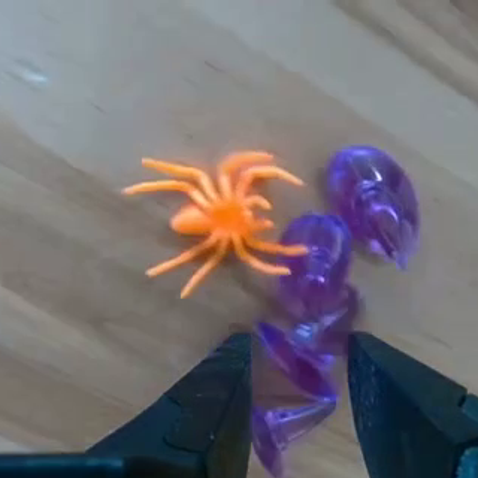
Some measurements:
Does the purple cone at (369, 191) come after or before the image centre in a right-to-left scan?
before
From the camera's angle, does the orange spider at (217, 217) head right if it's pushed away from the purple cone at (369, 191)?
no
